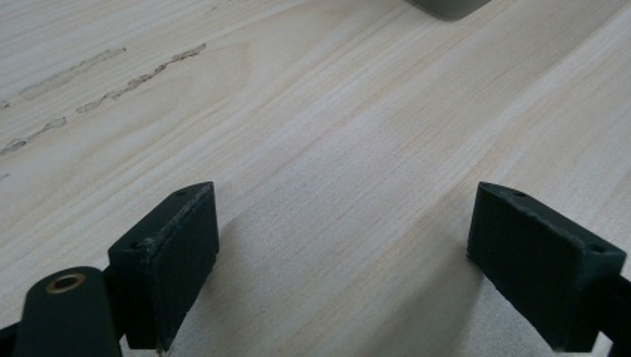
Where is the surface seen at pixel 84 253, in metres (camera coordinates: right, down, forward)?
(-0.075, 0.024, 0.104)

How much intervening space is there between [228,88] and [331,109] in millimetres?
45

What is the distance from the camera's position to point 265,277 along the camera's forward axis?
101 mm

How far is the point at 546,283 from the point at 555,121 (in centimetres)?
9.0

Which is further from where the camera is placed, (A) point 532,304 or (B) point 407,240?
(B) point 407,240

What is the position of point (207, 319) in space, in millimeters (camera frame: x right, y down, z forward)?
(-32, 42, 96)

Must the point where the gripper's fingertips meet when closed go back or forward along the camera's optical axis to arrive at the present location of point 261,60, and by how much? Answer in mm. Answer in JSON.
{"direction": "forward", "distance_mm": 31}

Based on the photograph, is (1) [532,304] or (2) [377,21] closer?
(1) [532,304]

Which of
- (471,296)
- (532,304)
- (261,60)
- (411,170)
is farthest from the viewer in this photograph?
(261,60)

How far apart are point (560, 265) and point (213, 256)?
87 millimetres

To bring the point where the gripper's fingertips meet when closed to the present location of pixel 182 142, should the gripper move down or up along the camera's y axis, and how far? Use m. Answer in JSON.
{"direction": "up", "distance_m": 0.022}

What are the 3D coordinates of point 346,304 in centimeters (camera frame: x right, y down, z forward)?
(0.9, 3.8, 9.7)

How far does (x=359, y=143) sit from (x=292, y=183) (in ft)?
0.100

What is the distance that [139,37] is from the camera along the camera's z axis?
151 millimetres

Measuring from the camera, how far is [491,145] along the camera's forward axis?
0.406ft

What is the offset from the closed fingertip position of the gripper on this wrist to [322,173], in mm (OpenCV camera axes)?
(-7, -9, 5)

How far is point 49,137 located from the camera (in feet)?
0.410

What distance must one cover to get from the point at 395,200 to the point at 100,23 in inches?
6.40

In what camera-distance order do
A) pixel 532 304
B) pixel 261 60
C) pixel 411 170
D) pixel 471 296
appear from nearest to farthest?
pixel 532 304 → pixel 471 296 → pixel 411 170 → pixel 261 60

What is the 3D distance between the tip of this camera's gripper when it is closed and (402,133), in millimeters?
37

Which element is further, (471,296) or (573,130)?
(573,130)

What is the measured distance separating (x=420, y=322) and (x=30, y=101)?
0.171 metres

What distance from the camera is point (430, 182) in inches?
4.57

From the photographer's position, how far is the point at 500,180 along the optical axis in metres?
0.116

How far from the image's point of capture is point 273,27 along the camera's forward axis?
15.5 centimetres

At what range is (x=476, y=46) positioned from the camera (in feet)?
0.490

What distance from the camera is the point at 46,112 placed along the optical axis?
0.429ft
